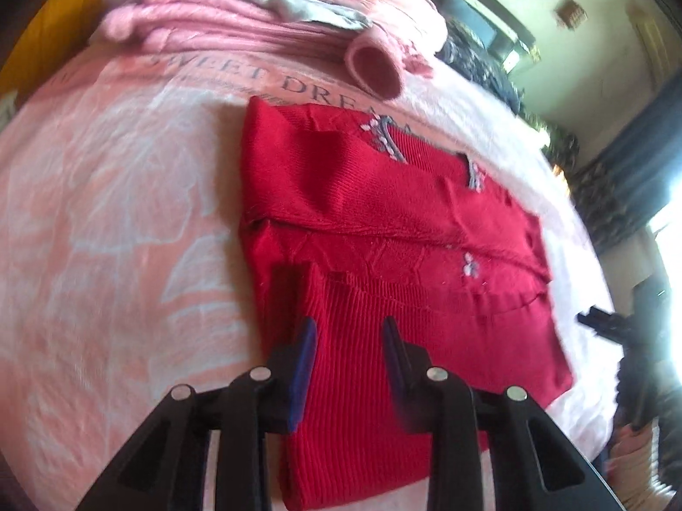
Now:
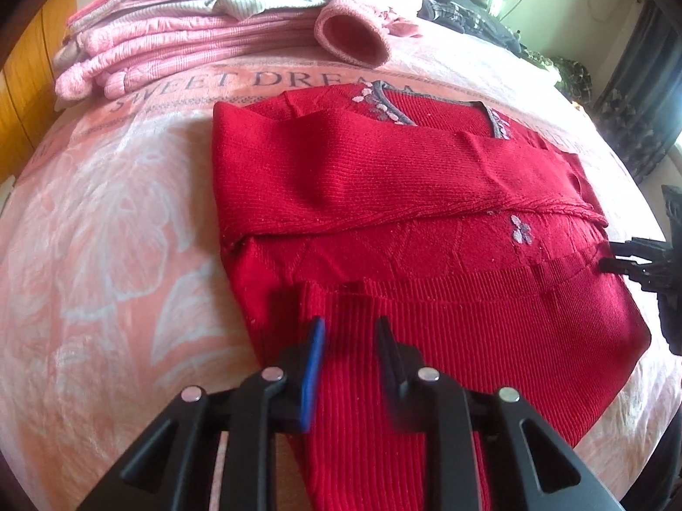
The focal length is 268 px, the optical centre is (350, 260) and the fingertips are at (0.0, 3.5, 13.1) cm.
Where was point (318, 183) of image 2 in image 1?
[325, 192]
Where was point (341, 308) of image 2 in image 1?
[327, 289]
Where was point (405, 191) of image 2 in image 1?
[387, 215]
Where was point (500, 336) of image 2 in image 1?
[440, 339]
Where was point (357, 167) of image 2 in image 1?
[355, 187]
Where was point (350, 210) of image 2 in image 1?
[345, 218]
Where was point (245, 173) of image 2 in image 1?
[270, 166]
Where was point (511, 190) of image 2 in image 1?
[470, 233]
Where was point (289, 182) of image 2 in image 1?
[302, 184]
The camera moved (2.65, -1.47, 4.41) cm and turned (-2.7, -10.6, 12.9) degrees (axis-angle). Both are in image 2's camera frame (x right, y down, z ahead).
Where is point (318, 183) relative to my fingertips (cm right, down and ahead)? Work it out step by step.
In image 1: (325, 192)
Lens distortion: small
Corrected for the turn = (325, 192) rotated by (2.7, 10.6, -12.9) degrees = (358, 181)
Shift in x = 358 - 318 = 40 px
Pixels from centre = 358 - 350 = 8 px
Depth = (focal length × move right - pixels from centre × move ahead) / shift = (268 × 2.65 - 8 × 4.41) / 40 = (710.2 - 35.28) / 40 = 674.92 / 40 = 16.9 cm
Right of the camera ≈ -2.1 cm
Down from the camera ≈ -5.0 cm
Offset = (right, down, depth) - fingertips = (-2.1, -5.0, 16.9) - (0.0, 3.5, 13.1) = (-2.1, -8.5, 3.8) cm
Between the fingers? no
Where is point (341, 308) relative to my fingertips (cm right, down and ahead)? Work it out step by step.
In image 1: (327, 289)
Lens distortion: small
Corrected for the turn = (327, 289) rotated by (2.7, 10.6, -12.9) degrees = (382, 275)
Shift in x = 382 - 341 = 41 px
Pixels from centre = 382 - 350 = 32 px
Depth = (focal length × move right - pixels from centre × move ahead) / shift = (268 × 2.65 - 32 × 4.41) / 41 = (710.2 - 141.12) / 41 = 569.08 / 41 = 13.9 cm
Right of the camera = (x - centre x) × depth / focal length = (341 - 350) × 13.9 / 268 = -0.5 cm
Down from the camera = (y - centre y) × depth / focal length = (308 - 260) × 13.9 / 268 = 2.5 cm
Offset = (right, down, depth) - fingertips = (-0.5, 2.5, 13.9) - (0.0, 3.5, 13.1) = (-0.5, -1.0, 0.8) cm
Between the fingers? maybe
